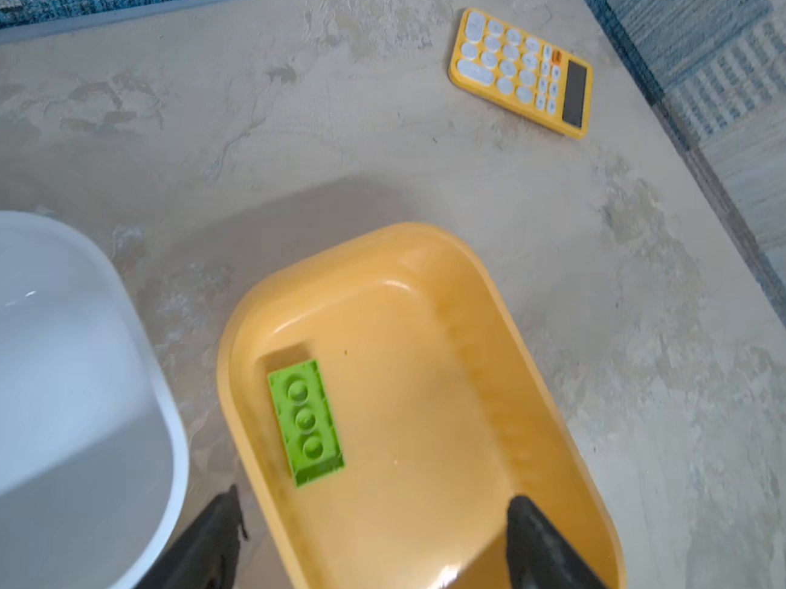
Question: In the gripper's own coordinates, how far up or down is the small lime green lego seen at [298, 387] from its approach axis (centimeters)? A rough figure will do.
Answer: 7 cm down

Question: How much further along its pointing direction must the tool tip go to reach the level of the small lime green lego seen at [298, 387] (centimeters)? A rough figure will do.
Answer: 14 cm

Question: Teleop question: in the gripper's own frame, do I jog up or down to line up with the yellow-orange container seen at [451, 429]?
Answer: down

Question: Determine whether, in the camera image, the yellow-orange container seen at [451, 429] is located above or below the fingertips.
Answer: above

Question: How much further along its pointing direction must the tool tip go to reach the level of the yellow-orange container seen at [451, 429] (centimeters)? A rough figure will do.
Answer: 15 cm

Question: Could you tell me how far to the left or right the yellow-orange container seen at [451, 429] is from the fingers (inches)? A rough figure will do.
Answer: 2 in to the right

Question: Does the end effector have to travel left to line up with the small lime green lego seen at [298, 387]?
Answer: yep

